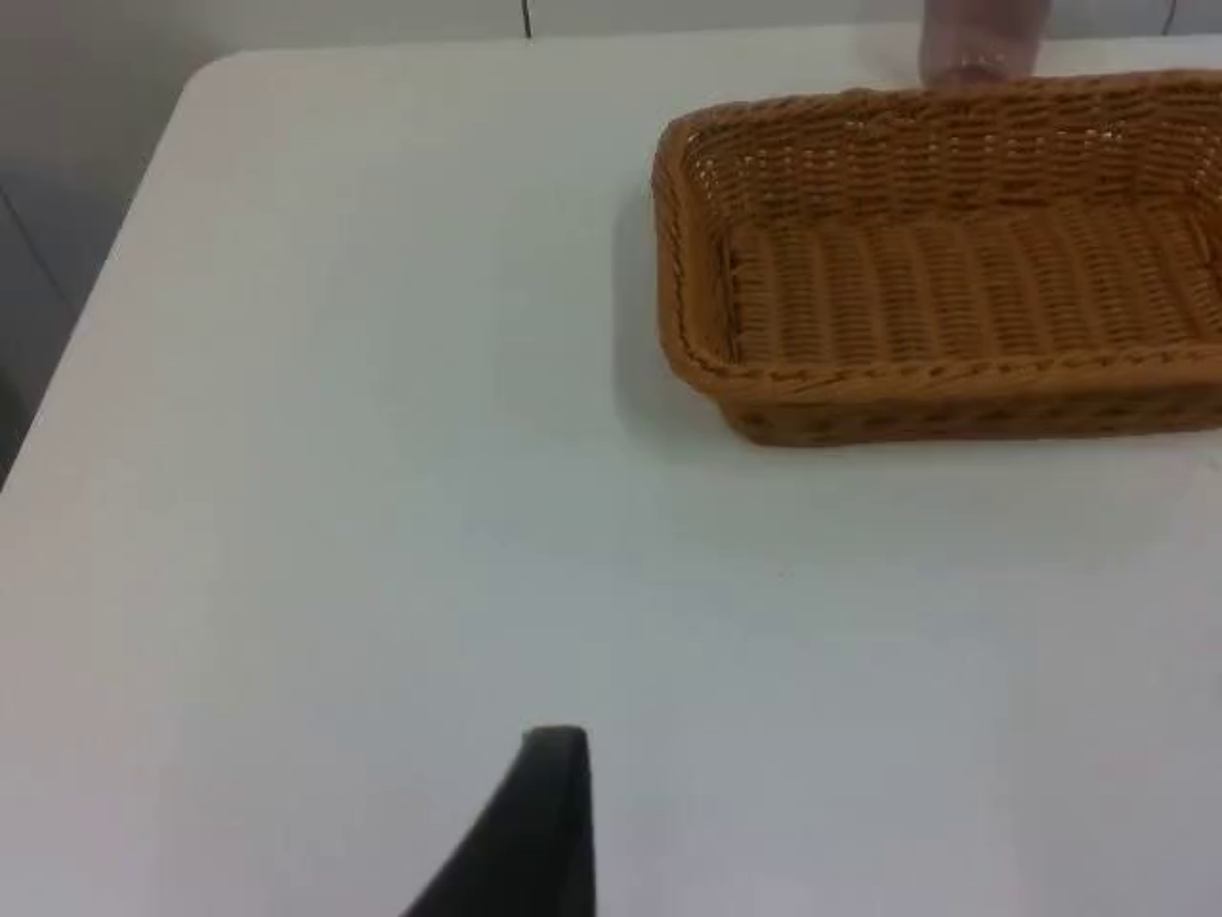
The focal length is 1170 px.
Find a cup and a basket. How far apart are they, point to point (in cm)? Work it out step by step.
Cup: at (984, 39), depth ≈ 65.6 cm
Basket: at (955, 287), depth ≈ 57.8 cm
Gap across the image ≈ 15.5 cm
Depth gap = 65.6 - 57.8 = 7.8 cm
Distance = √(gap across the image² + depth gap²) = √(15.5² + 7.8²) = 17.4 cm
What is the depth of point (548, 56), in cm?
76.0
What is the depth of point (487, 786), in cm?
42.4
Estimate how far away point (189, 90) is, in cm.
75.2
